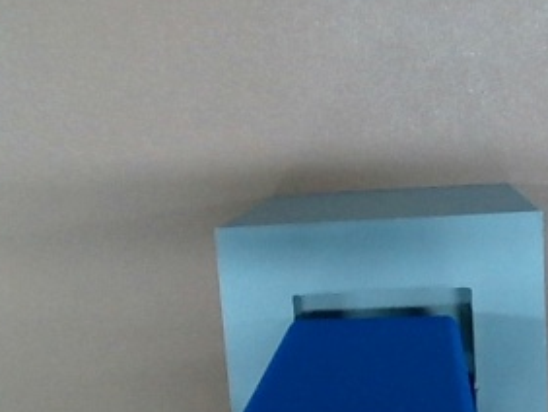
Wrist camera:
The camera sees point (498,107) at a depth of 267 millimetres.
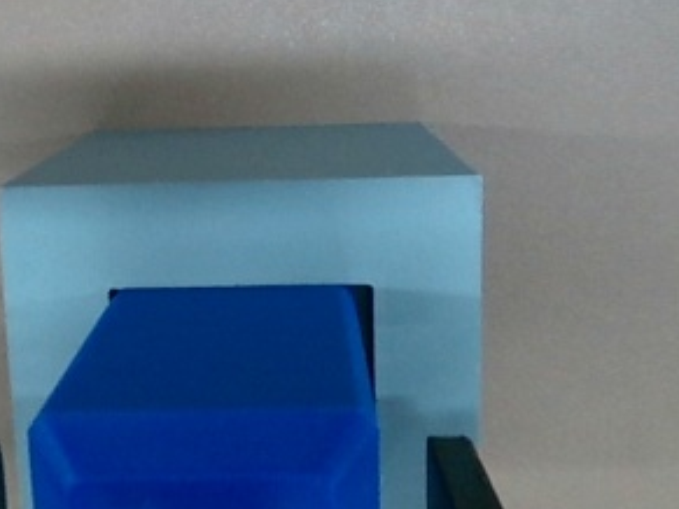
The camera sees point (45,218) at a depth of 164 millimetres.
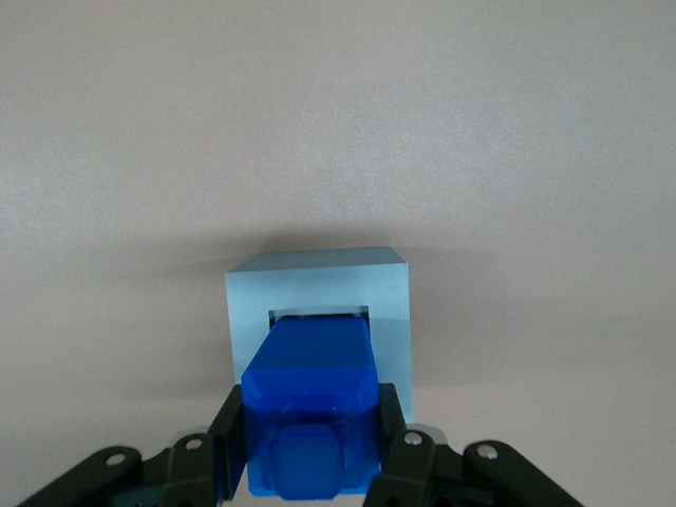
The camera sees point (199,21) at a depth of 257 millimetres.
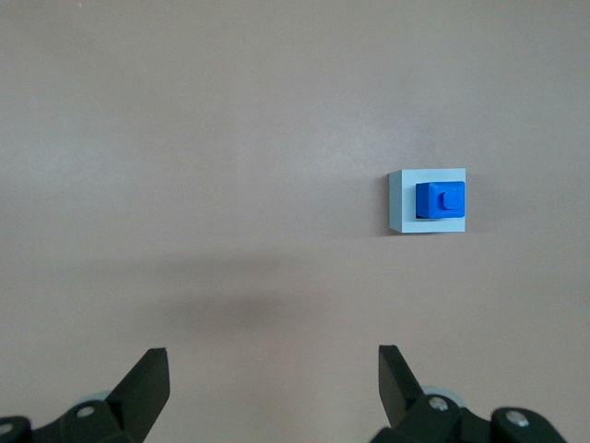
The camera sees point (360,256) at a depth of 591 millimetres.
